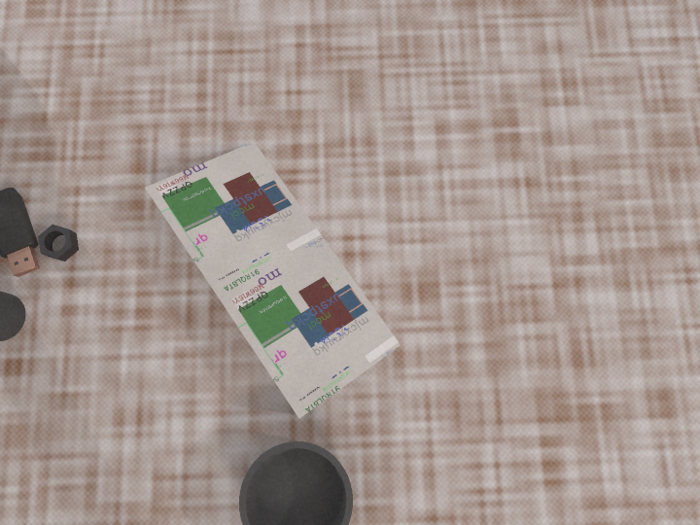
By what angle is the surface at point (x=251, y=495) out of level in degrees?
82°.

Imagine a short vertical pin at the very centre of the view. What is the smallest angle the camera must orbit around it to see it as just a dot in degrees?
12°.

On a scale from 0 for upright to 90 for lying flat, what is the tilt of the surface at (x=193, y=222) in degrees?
68°.

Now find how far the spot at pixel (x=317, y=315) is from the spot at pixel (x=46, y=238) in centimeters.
14.6 centimetres.

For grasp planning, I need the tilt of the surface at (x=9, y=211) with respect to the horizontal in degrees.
0°.

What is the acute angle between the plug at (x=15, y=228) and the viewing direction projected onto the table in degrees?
25°.

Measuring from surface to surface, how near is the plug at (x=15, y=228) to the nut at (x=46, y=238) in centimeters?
0.3 centimetres.

